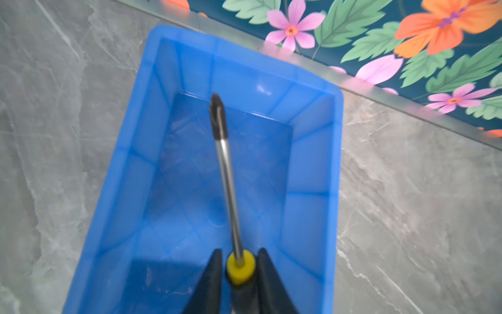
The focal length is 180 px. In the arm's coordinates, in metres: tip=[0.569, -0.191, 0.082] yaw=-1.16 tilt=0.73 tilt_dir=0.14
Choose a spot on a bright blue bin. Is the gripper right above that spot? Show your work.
Bright blue bin: pixel (159, 226)
Going straight down, the gripper lands at: (242, 259)
Offset right in the image ~ -0.052 m
Offset up in the image ~ 0.011 m
Image right, in the arm's axes = (cos(yaw), sin(yaw)) = (cos(-1.16), sin(-1.16)) = (0.399, -0.917)
Image up, in the arm's axes = (-sin(yaw), cos(yaw)) = (0.917, 0.399)
Move = offset right * image right + offset up * image up = -0.052 * (0.399, -0.917) + 0.011 * (0.917, 0.399) = (-0.011, 0.052) m
Goal = tip + move = (0.569, -0.191) + (-0.011, 0.052) = (0.558, -0.139) m
Length of the move = sqrt((-0.011)**2 + 0.052**2) = 0.053 m
Lined up (within 0.02 m)? 0.053 >= 0.02, so no
